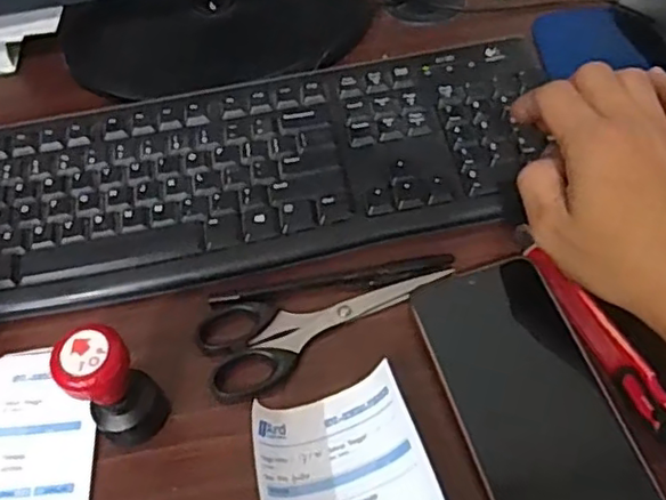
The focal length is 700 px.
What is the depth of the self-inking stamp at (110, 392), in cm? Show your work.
Opposite edges: (68, 333), (149, 438)
Real size across the line of sight ~ 6.7 cm
Apparent size = sqrt((149 - 68)**2 + (438 - 333)**2) = 133 px
Distance = focal length * real size / apparent size = 700 * 6.7 / 133 = 35.3 cm
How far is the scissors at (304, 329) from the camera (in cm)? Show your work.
Opposite edges: (210, 387), (451, 267)
Real size across the line of sight ~ 15.5 cm
Apparent size = sqrt((451 - 210)**2 + (387 - 267)**2) = 269 px
Distance = focal length * real size / apparent size = 700 * 15.5 / 269 = 40.3 cm
